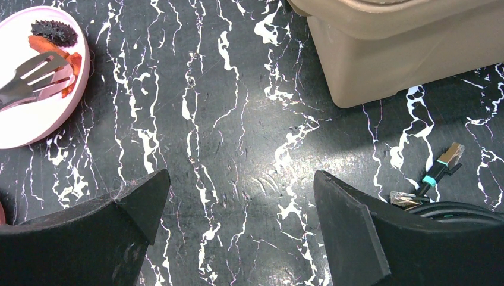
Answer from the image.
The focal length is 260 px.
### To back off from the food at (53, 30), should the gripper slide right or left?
right

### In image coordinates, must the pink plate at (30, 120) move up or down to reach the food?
up

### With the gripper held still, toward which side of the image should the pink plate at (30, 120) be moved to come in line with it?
right

